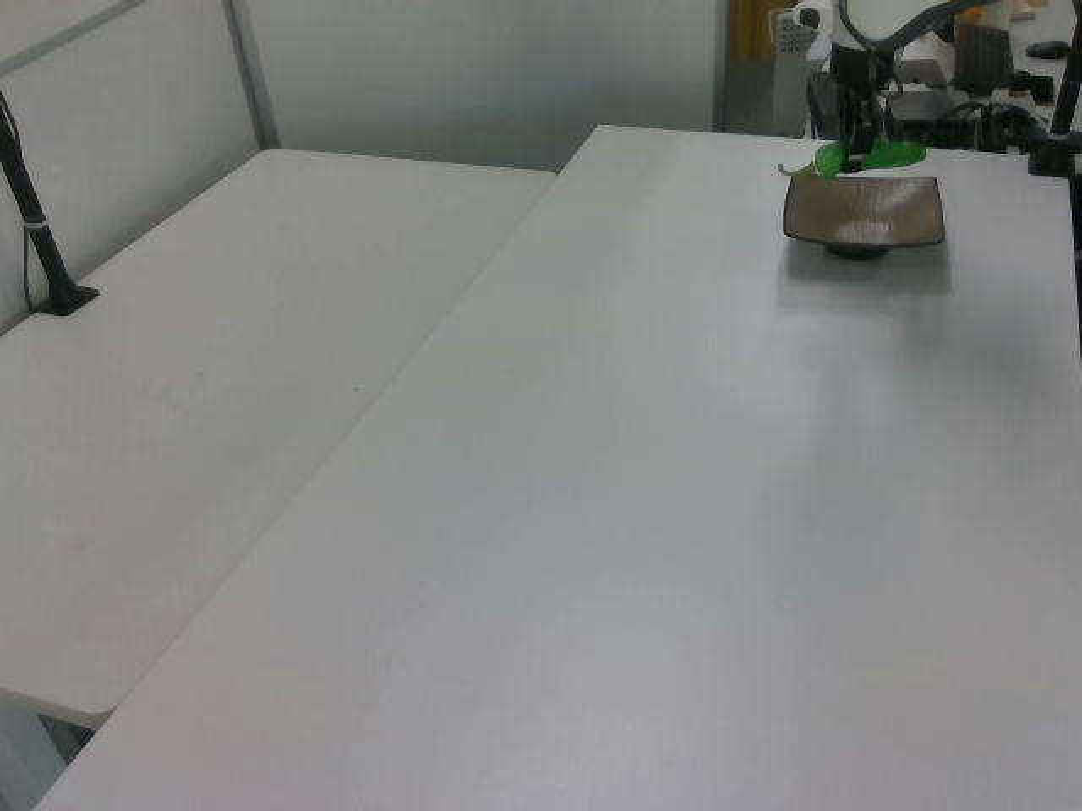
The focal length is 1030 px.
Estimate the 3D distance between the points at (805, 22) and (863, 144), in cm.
16.9
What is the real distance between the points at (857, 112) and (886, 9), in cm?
23.0
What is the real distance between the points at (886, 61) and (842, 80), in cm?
5.4
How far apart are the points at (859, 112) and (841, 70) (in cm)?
5.8
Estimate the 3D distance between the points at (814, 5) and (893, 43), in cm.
20.0
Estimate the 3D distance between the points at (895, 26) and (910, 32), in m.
0.02
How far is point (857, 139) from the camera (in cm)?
129.2
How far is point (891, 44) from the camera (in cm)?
109.3
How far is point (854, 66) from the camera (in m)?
1.25
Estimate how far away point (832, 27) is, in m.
1.24
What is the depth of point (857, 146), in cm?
131.6
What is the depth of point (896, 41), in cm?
108.6
